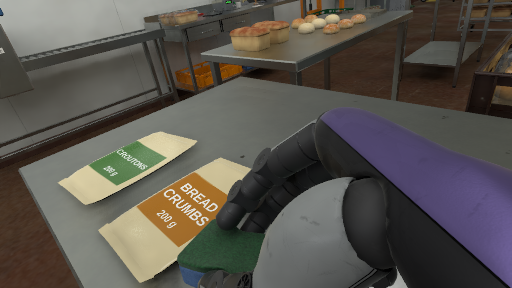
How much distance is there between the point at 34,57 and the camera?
234.2cm

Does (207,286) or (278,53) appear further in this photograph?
(278,53)

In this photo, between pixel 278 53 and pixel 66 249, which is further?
pixel 278 53

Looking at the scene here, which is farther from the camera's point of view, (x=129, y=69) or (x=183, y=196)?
(x=129, y=69)

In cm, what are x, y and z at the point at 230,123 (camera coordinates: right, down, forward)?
(-6.2, -5.0, 71.3)

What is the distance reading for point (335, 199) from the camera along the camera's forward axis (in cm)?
12.7

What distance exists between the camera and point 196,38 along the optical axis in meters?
2.968

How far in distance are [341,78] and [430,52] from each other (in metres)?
0.967

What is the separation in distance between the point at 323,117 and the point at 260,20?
15.177ft

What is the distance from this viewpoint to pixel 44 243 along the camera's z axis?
67.93 inches

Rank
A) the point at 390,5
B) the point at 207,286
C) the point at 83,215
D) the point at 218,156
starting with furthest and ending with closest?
the point at 390,5
the point at 218,156
the point at 83,215
the point at 207,286

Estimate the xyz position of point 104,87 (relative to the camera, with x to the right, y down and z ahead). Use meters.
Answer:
(-1.625, -0.606, 3.124)

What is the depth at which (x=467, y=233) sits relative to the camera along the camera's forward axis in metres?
0.082

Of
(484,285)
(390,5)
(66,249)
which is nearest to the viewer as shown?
(484,285)

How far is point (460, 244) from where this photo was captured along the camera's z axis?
82 millimetres

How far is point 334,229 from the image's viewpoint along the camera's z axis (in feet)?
0.401

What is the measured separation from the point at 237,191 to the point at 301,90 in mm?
616

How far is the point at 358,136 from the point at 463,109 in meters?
2.852

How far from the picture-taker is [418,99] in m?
2.726

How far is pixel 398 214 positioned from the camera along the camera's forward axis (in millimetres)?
105

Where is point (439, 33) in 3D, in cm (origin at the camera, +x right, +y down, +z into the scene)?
(301.7, -181.7, 478.9)

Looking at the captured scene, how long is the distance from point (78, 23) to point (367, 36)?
2.741m

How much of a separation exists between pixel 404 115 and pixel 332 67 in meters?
3.567
